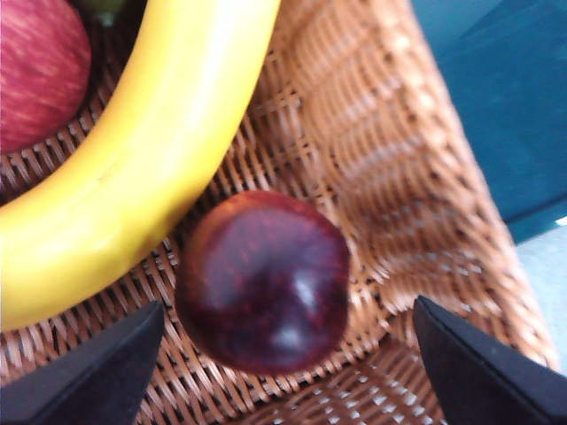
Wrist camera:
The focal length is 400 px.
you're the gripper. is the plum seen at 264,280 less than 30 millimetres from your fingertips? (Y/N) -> Y
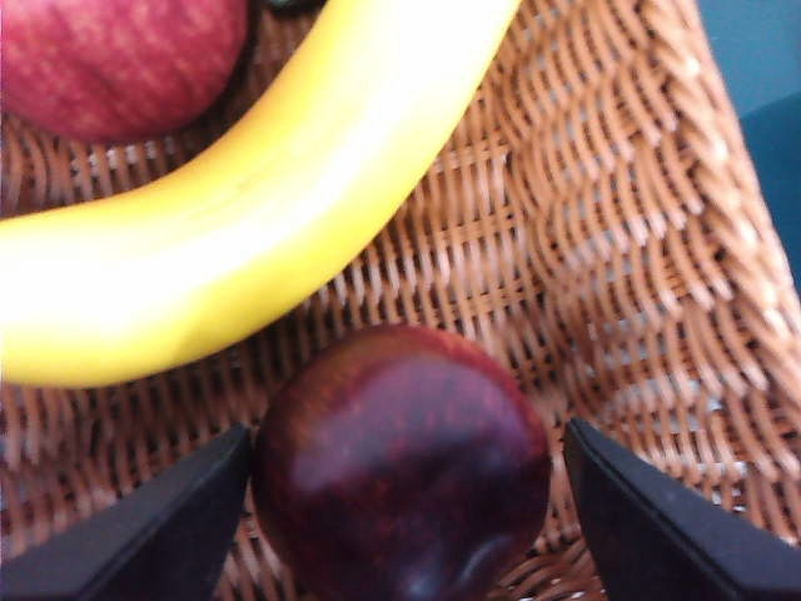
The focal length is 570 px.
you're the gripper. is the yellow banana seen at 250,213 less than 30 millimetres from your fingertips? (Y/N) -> N
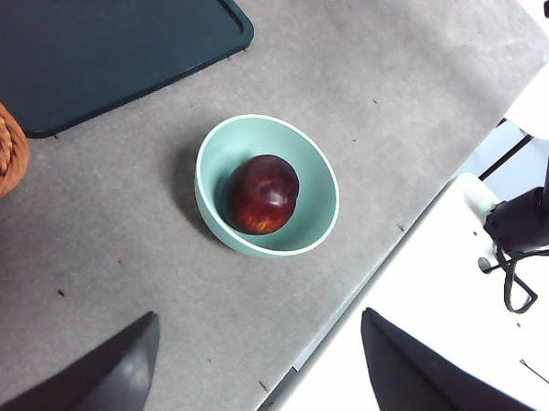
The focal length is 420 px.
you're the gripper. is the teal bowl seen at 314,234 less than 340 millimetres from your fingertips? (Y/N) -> Y
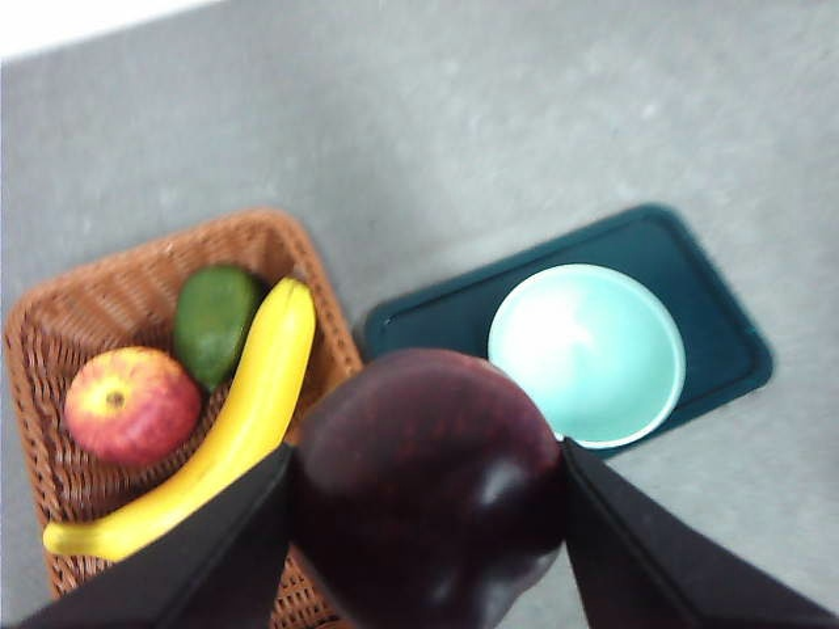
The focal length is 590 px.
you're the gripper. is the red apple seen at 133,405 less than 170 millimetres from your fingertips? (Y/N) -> N
